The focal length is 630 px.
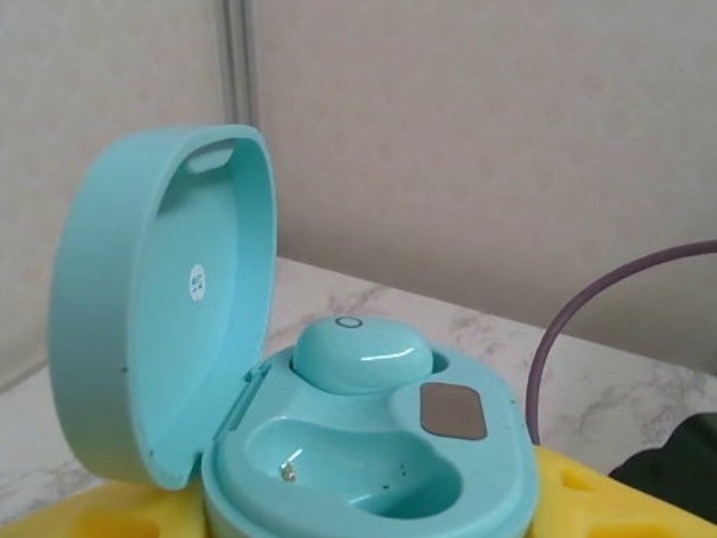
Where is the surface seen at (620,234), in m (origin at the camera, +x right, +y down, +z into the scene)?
(0.301, -0.039, 0.718)

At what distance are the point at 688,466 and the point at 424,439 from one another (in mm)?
195

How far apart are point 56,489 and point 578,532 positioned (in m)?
0.536

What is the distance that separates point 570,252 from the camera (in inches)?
29.74

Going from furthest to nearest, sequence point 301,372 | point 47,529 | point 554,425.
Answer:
point 554,425 → point 301,372 → point 47,529

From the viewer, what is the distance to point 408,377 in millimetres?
89

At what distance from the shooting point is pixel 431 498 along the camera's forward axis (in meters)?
0.068

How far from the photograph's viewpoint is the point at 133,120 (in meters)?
0.727

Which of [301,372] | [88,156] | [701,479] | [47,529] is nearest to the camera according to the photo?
[47,529]

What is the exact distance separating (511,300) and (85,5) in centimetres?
59.1

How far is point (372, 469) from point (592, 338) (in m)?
0.775

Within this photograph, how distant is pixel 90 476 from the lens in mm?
511

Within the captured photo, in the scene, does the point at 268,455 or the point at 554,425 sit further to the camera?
the point at 554,425

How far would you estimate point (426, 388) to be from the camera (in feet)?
0.287

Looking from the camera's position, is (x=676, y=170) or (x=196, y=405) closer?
(x=196, y=405)

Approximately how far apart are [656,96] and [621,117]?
0.039 metres

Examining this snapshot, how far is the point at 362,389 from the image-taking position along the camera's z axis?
0.281 feet

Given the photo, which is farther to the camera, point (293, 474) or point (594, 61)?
point (594, 61)

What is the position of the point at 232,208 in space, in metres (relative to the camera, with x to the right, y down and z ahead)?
(-0.019, -0.009, 0.095)

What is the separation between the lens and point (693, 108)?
63.0 centimetres

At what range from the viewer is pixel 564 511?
0.066 metres

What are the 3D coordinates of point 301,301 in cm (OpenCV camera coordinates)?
(-7.0, 4.1, 77.1)

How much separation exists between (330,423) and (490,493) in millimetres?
23
